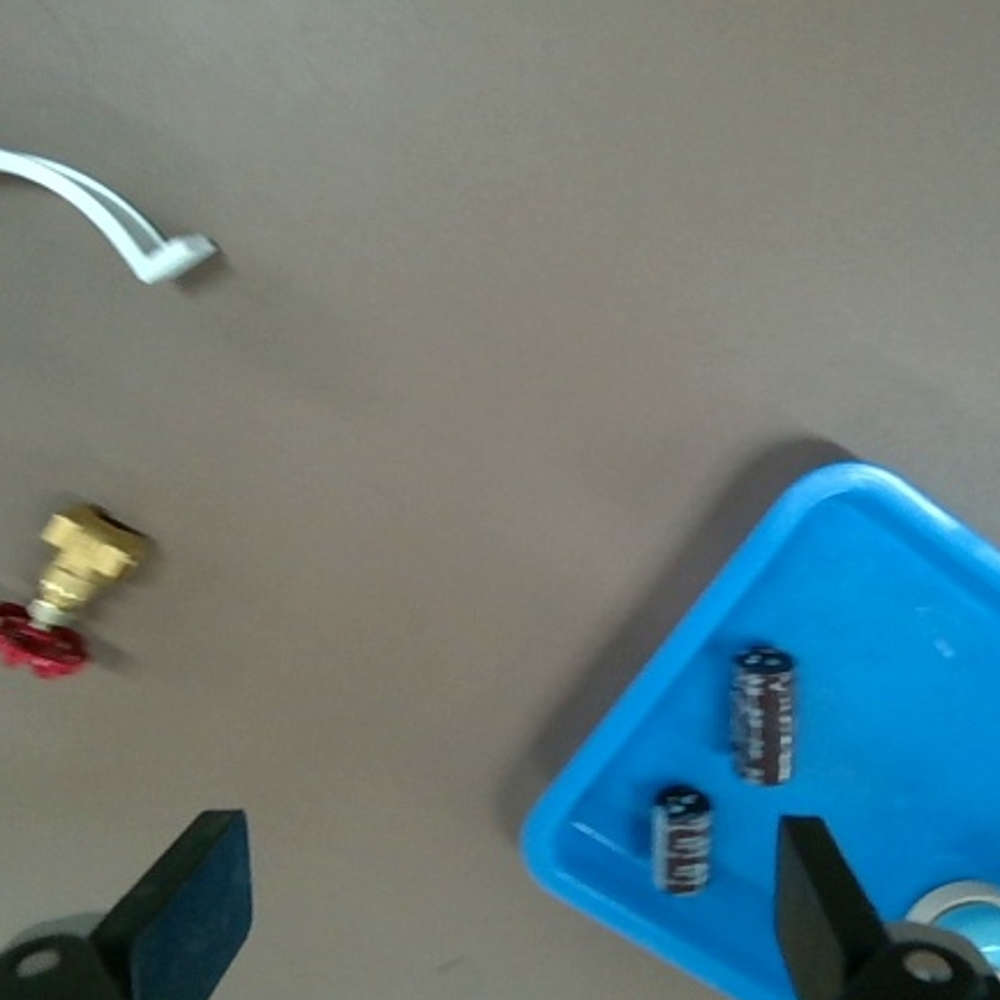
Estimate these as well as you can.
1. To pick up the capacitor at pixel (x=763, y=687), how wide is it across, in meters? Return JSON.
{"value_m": 0.029}
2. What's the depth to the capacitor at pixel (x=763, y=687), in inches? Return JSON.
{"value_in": 16.4}
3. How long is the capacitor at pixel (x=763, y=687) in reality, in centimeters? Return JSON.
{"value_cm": 6.5}
